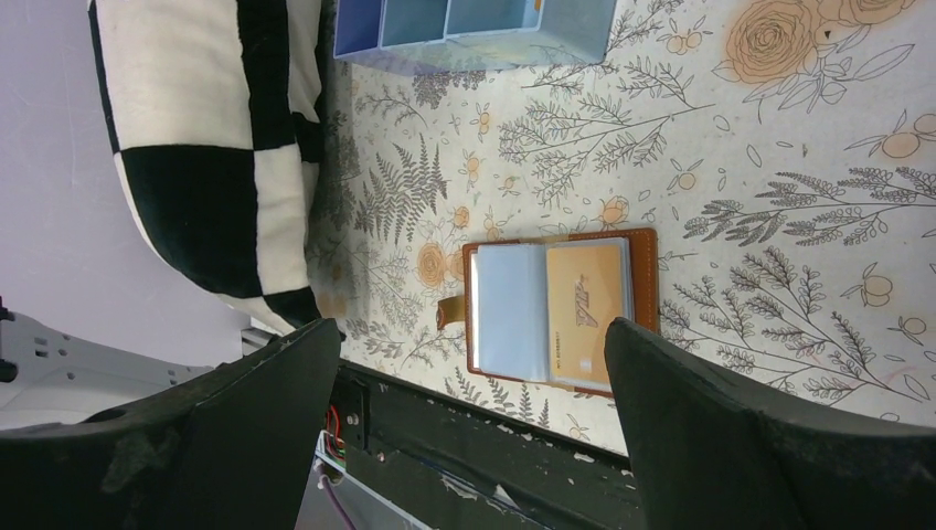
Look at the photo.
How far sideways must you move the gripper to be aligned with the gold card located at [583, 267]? 7.1 cm right
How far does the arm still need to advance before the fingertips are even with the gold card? 11.3 cm
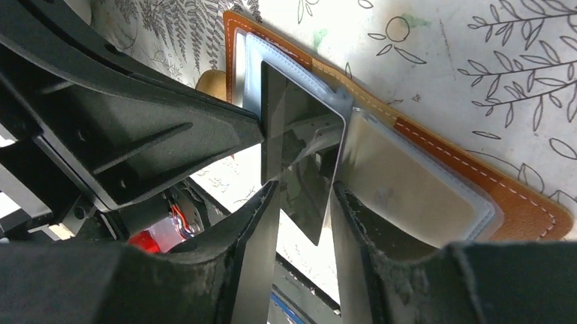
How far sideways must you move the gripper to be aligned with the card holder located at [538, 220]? 6.7 cm right
